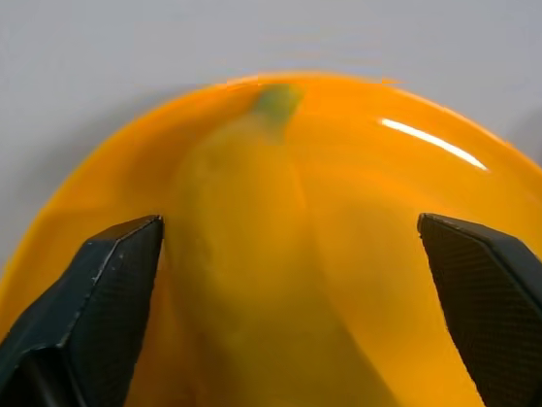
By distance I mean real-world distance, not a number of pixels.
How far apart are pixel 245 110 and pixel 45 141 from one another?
73mm

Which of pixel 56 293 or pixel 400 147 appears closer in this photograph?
pixel 56 293

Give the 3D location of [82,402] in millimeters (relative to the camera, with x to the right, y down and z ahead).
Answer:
(-30, 32, 61)

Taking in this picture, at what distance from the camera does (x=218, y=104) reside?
118 millimetres

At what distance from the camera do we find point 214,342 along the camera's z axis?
8.4 cm

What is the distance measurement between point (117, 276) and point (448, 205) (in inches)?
5.08

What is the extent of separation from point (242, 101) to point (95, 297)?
0.078m

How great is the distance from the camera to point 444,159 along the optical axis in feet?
0.540

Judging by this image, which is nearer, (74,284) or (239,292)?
(74,284)

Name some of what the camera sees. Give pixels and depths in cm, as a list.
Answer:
- yellow banana [247,279]: 8.8 cm

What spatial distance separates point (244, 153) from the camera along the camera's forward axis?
10.1 centimetres

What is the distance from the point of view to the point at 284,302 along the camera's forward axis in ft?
0.289

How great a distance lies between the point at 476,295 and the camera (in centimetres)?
8.0

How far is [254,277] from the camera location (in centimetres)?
8.8

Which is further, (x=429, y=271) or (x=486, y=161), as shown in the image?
(x=486, y=161)

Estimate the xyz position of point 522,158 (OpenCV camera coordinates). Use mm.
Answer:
(111, -20, 170)

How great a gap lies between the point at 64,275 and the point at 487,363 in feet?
0.269

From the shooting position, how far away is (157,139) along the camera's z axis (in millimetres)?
110
